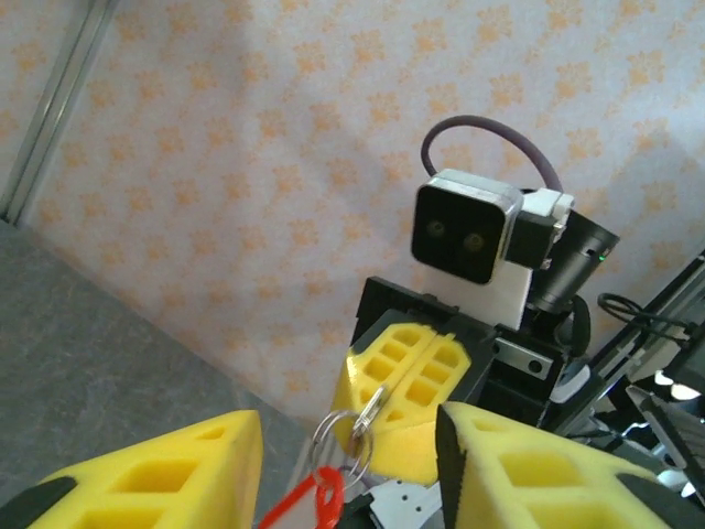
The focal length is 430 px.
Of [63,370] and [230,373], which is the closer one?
[63,370]

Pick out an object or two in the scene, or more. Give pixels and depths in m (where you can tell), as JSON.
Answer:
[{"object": "key", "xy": [371, 407], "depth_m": 0.151}, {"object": "ring", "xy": [317, 440]}]

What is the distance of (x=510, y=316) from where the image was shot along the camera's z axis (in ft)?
0.686

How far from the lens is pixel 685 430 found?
0.628 m

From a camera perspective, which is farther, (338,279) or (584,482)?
(338,279)

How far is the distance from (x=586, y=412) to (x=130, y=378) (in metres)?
0.637

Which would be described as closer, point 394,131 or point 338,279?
point 394,131

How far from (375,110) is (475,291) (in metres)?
0.545

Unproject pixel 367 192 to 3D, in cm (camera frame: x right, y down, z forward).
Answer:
(3.4, -12.2, 72.2)

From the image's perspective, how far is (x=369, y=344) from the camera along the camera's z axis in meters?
0.180

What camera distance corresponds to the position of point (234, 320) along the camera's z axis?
0.810 meters

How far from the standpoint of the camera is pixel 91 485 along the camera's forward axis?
62mm

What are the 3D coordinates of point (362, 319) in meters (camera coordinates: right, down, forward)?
(0.008, 0.029, 0.232)

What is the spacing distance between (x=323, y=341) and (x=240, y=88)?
1.500 ft

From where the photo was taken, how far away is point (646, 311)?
0.672 meters

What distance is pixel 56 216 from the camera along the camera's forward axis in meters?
0.816

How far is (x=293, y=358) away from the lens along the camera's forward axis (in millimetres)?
809

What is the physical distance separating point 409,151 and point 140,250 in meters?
0.523
